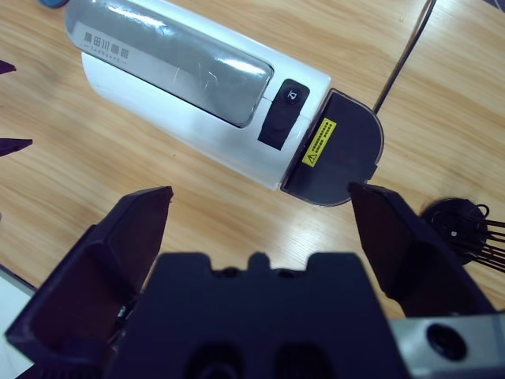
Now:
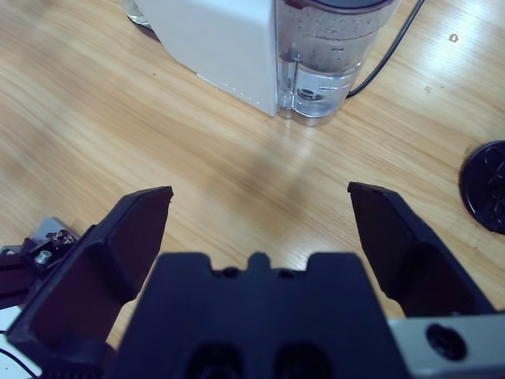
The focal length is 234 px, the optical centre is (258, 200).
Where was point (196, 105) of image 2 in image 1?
[213, 180]
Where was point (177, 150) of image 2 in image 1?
[203, 218]
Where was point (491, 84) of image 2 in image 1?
[445, 149]
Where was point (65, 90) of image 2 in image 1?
[99, 171]
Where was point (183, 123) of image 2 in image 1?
[205, 196]
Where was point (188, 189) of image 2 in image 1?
[217, 247]
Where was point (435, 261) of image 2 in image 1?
on the gripper
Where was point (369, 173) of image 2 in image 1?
[349, 227]
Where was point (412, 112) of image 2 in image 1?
[381, 178]
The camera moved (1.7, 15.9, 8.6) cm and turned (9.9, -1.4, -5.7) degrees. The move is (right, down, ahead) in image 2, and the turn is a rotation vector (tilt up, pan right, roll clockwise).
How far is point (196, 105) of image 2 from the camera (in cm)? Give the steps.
Match in image 1: (213, 180)
Lens distortion: small
With the camera's turn undone = (213, 180) rotated by (-9.9, 1.4, 5.7) degrees = (219, 216)
Shift in y = 216 - 105 = 111 px
Pixels from centre = 216 - 200 = 16 px
Depth = (focal length * move down - pixels from centre * move ahead) / shift = (234 * 15.9 - 16 * 8.6) / 111 = (3720.6 - 137.6) / 111 = 3583 / 111 = 32.3 cm
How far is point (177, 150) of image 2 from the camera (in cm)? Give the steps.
Match in image 1: (203, 218)
Lens distortion: small
With the camera's turn undone = (203, 218) rotated by (-9.9, 1.4, 5.7) degrees = (204, 254)
Shift in y = 254 - 150 = 104 px
Pixels from centre = 254 - 200 = 54 px
Depth = (focal length * move down - pixels from centre * move ahead) / shift = (234 * 15.9 - 54 * 8.6) / 104 = (3720.6 - 464.4) / 104 = 3256.2 / 104 = 31.3 cm
